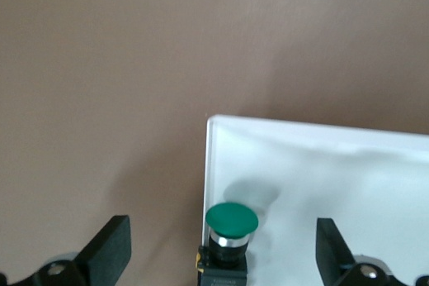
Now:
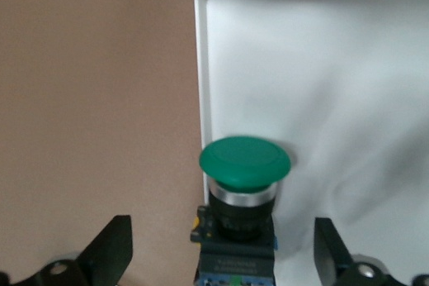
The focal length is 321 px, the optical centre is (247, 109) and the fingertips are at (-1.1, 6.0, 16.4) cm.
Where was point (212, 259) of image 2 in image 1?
[210, 279]
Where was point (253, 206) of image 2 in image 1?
[236, 247]
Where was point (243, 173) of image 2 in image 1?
[232, 226]
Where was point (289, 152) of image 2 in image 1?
[259, 215]
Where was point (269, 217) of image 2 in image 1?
[244, 254]
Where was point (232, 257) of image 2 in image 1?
[222, 277]
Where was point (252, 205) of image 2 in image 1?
[235, 246]
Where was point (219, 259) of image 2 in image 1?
[214, 279]
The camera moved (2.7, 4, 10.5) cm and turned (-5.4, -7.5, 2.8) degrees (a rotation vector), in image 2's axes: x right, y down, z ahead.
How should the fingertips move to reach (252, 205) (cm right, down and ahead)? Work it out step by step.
Same point in image 1: (235, 246)
Lens distortion: small
Corrected for the turn = (235, 246) rotated by (5.4, 7.5, -2.8) degrees = (283, 211)
Parallax in x = 283 - 252 = 31 px
Pixels from centre = 283 - 247 = 36 px
Depth = (focal length * move right - pixels from centre * move ahead) / parallax = (321 * 2.7 - 36 * 10.5) / 31 = (866.7 - 378) / 31 = 488.7 / 31 = 15.8 cm
Right of the camera = (x - centre x) * depth / focal length = (252 - 247) * 15.8 / 321 = 0.2 cm
Down from the camera = (y - centre y) * depth / focal length = (205 - 109) * 15.8 / 321 = 4.7 cm
Offset = (right, down, depth) - fingertips = (0.2, 4.7, 15.8) - (-1.1, 6.0, 16.4) = (1.3, -1.3, -0.6) cm
Is that point where the fingertips would close? maybe
